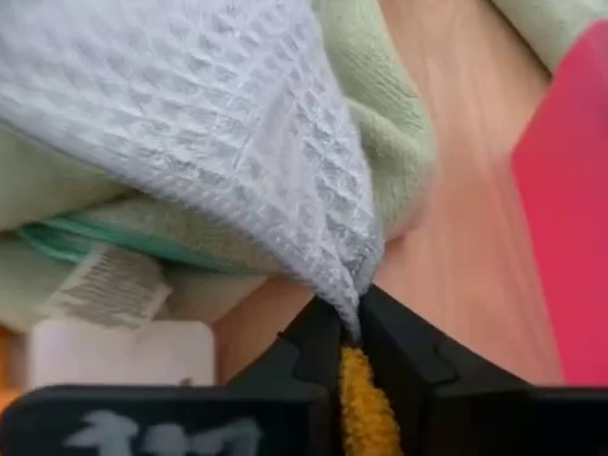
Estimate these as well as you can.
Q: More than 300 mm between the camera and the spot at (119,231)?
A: No
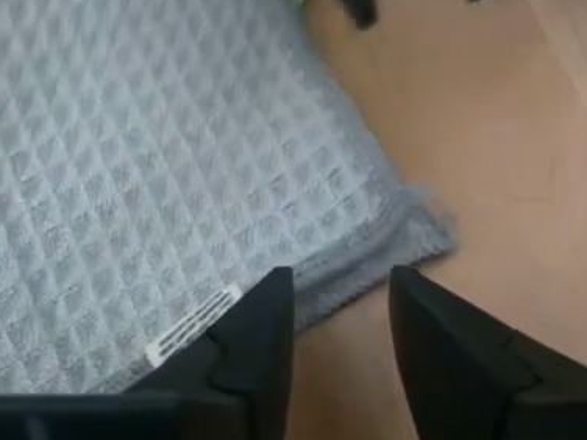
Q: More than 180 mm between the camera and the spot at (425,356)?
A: No
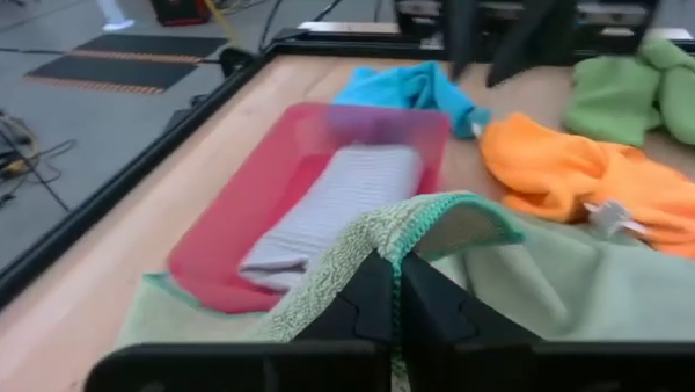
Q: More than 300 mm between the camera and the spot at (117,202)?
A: Yes
